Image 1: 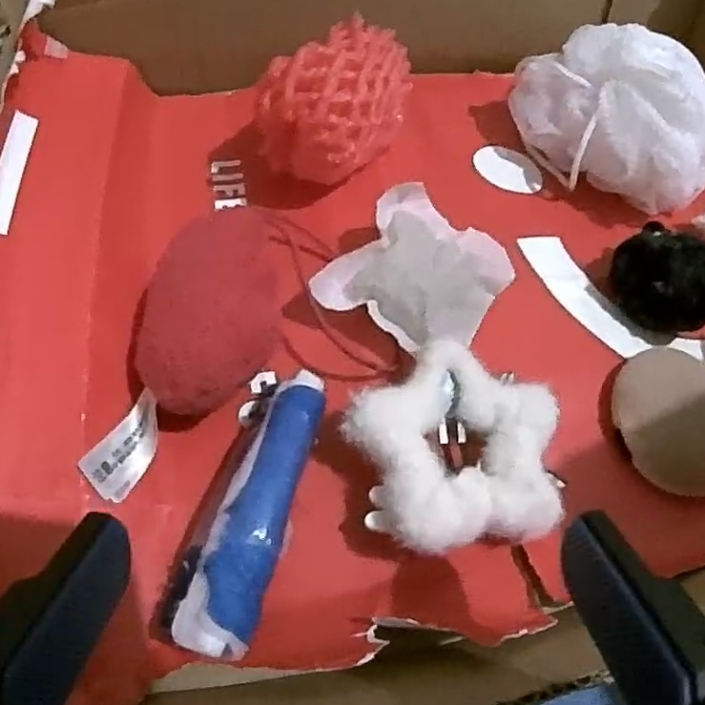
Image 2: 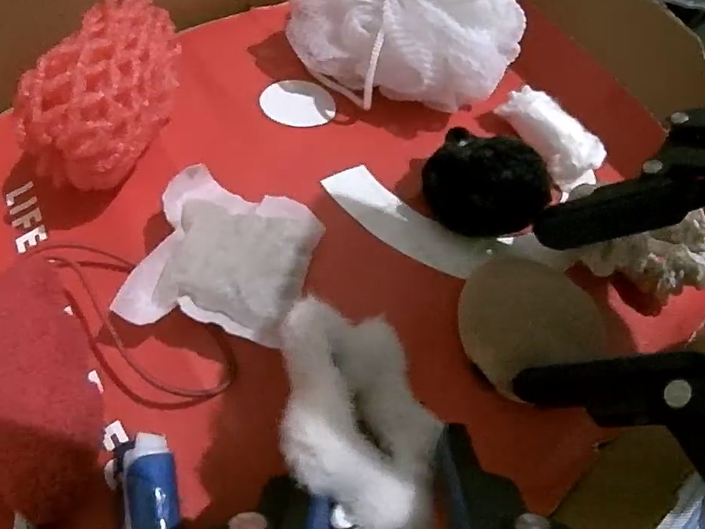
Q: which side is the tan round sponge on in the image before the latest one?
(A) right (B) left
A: (A)
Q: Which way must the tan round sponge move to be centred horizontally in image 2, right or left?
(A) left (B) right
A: (A)
